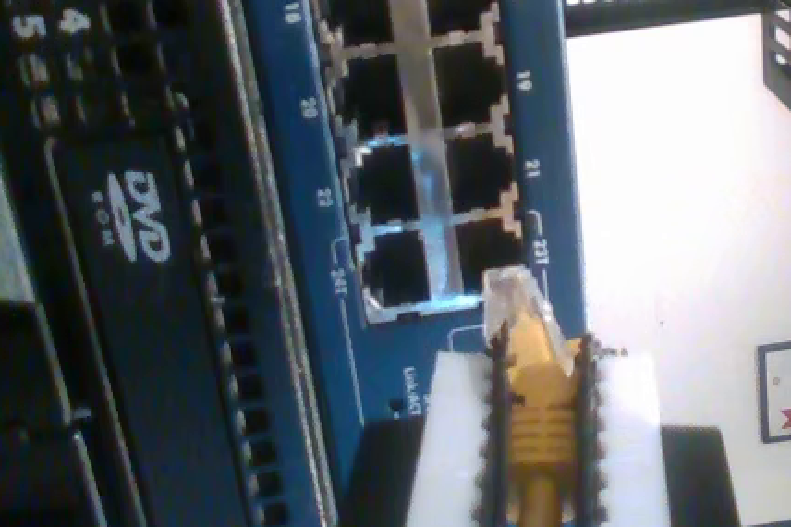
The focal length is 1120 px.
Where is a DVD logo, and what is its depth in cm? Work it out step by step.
Position in the image: (141, 224)
Edges: (127, 171), (148, 259)
Size in the image = √((148 - 127)² + (259 - 171)²) = 90 px
Real size ≈ 1.3 cm
Distance = focal length × real size / size in the image = 1120 × 1.3 / 90 = 16.2 cm
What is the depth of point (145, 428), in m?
0.164
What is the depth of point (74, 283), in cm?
15.4
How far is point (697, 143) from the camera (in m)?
3.431
